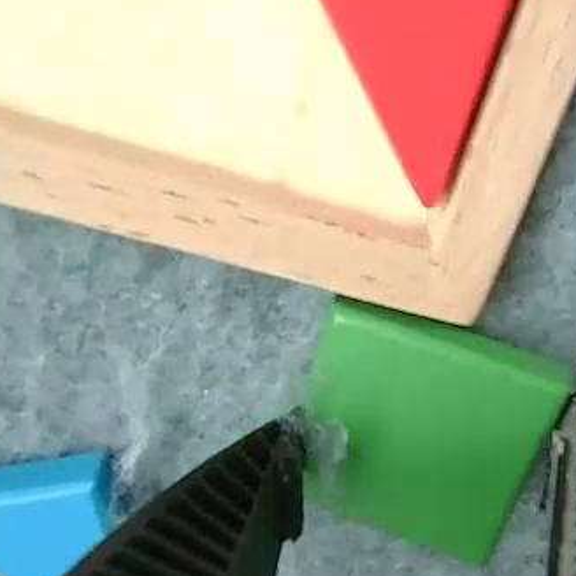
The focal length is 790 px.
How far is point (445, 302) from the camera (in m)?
0.109
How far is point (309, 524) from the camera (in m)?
0.137
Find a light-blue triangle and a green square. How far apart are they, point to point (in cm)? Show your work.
Light-blue triangle: pixel (23, 520), depth: about 11.9 cm
Green square: pixel (445, 408), depth: about 11.7 cm
Offset across the image: about 6.5 cm
Depth offset = 11.9 - 11.7 = 0.2 cm
Total distance = sqrt(offset across the image^2 + depth offset^2) = sqrt(6.5^2 + 0.2^2) = 6.5 cm
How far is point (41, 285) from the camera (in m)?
0.113
